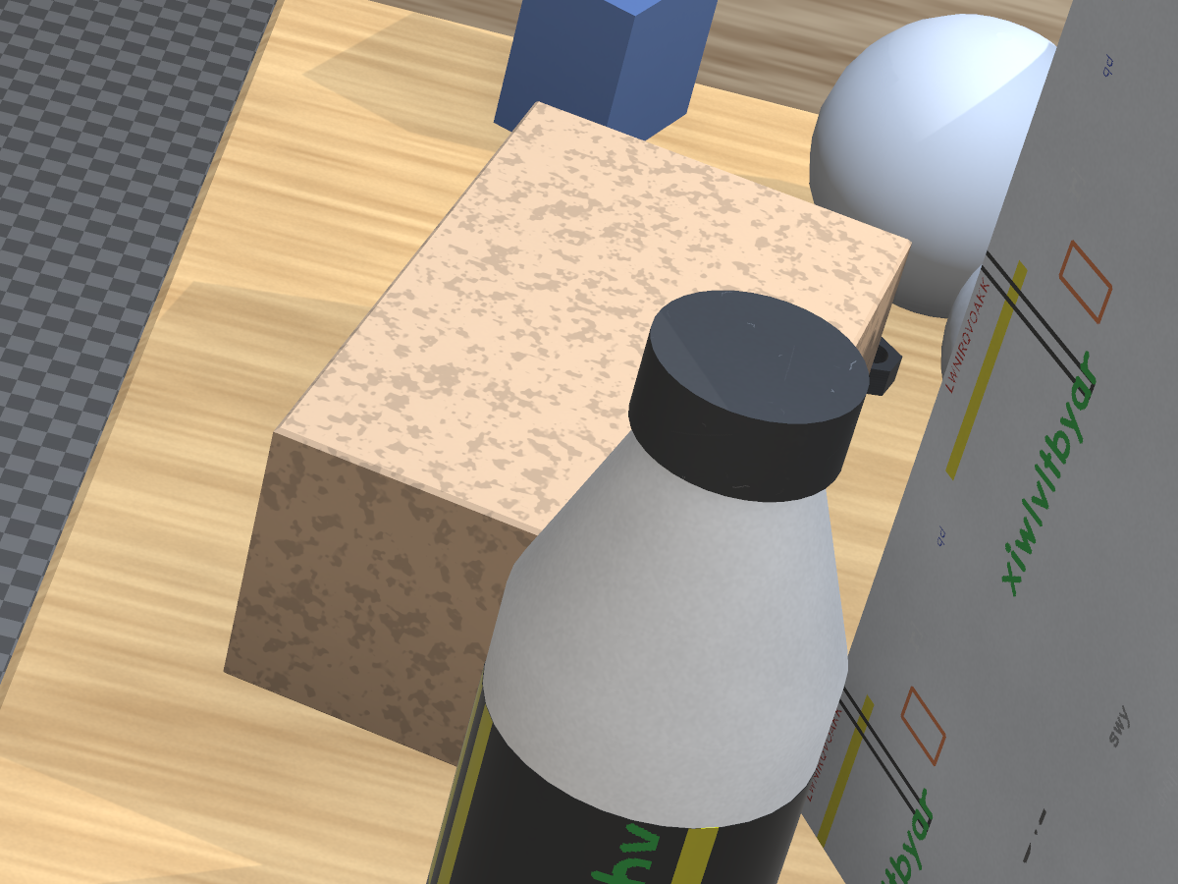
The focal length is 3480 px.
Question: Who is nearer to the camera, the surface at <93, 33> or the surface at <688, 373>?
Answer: The surface at <688, 373>, it seems.

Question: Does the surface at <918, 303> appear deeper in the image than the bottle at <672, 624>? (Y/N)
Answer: Y

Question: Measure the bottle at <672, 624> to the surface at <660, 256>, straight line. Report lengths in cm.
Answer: Best guess: 20.9 cm.

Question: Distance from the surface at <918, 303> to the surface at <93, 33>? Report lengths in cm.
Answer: Close to 174.0 cm.

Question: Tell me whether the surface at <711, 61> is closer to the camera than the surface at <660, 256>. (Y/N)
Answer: N

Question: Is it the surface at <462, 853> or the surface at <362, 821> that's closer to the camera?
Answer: The surface at <462, 853>, I think.

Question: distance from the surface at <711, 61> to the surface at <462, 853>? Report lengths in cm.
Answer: About 65.6 cm, straight-line.

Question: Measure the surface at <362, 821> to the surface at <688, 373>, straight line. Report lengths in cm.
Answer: The distance is about 17.4 cm.

